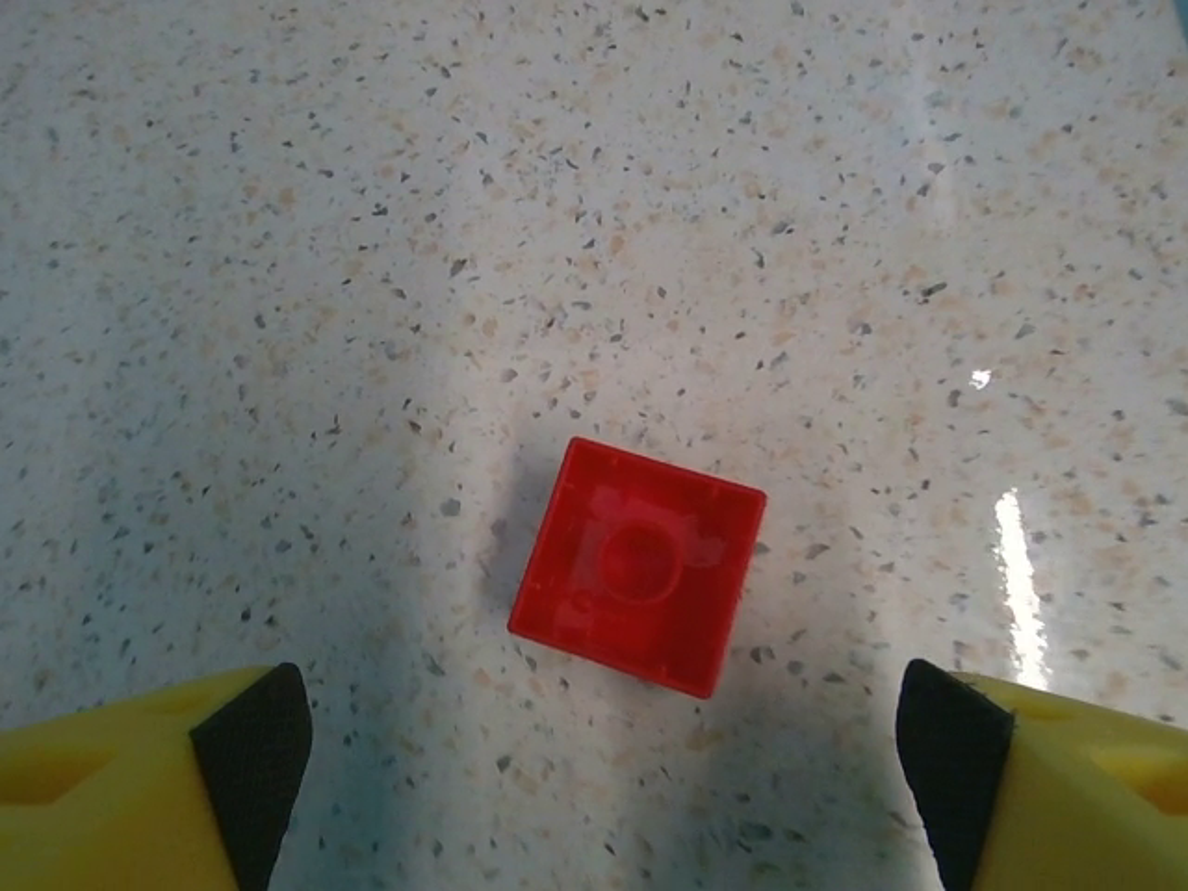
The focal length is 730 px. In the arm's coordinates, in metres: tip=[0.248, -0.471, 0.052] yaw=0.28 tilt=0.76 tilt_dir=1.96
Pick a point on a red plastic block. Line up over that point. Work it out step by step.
Red plastic block: pixel (645, 542)
Spot straight below the gripper: (624, 695)
Offset right in the image ≈ 0.006 m
Offset up in the image ≈ 0.023 m
Image right, in the arm's axes = (cos(yaw), sin(yaw)) = (cos(0.28), sin(0.28)) = (0.961, 0.276)
Image up, in the arm's axes = (-sin(yaw), cos(yaw)) = (-0.276, 0.961)
Move = offset right × image right + offset up × image up = 0.006 × (0.961, 0.276) + 0.023 × (-0.276, 0.961) = (-0.001, 0.024) m
Target = tip + move = (0.248, -0.471) + (-0.001, 0.024) = (0.247, -0.447) m
Length of the move = √((-0.001)² + 0.024²) = 0.024 m
Already lined up (within 0.02 m)? 0.024 ≥ 0.02, so no
